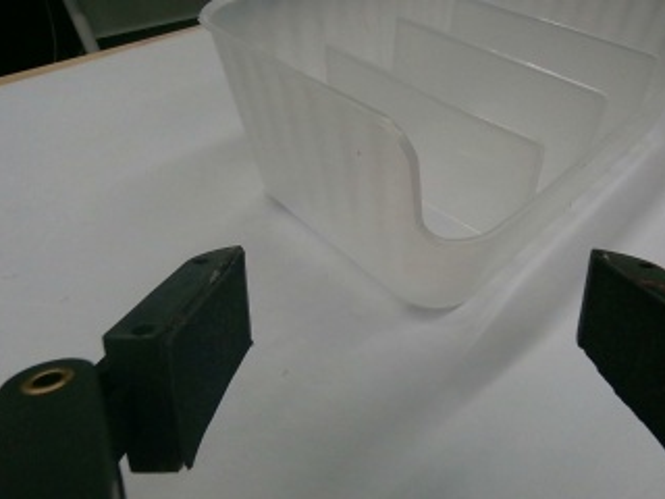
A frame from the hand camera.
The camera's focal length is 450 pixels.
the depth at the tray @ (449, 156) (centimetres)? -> 20.0 cm
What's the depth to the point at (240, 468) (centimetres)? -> 15.3 cm
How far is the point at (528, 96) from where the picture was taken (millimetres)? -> 208 mm
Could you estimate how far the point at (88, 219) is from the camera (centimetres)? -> 24.1 cm
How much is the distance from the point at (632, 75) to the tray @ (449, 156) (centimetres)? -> 10.6 cm
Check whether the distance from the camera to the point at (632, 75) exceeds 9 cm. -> yes
